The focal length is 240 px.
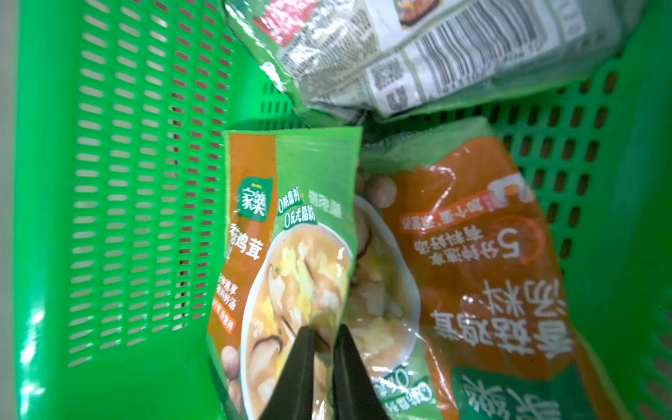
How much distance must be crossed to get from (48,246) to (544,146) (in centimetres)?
22.0

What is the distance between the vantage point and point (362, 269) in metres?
0.12

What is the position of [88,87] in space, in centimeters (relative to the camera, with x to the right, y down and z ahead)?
(-10.9, -5.1, 10.9)

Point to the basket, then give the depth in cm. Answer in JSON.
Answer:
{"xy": [127, 182], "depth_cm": 12.7}

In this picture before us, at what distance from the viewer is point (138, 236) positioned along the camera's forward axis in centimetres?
13.6

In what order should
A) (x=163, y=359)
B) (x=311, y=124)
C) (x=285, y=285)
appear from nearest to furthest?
(x=285, y=285), (x=311, y=124), (x=163, y=359)

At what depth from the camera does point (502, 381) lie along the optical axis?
3.38 inches

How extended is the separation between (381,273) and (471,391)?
5.3cm

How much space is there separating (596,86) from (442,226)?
2.81 inches

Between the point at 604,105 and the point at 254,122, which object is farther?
the point at 254,122

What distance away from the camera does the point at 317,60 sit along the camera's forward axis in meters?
0.11

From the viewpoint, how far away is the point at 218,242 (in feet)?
0.57

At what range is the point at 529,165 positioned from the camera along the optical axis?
96 millimetres

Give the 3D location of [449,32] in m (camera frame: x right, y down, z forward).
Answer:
(0.043, -0.055, 0.080)

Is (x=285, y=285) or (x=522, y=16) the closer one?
(x=522, y=16)

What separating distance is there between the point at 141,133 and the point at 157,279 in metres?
0.08

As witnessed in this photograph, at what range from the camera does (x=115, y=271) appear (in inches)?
5.14

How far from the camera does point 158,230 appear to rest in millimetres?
143
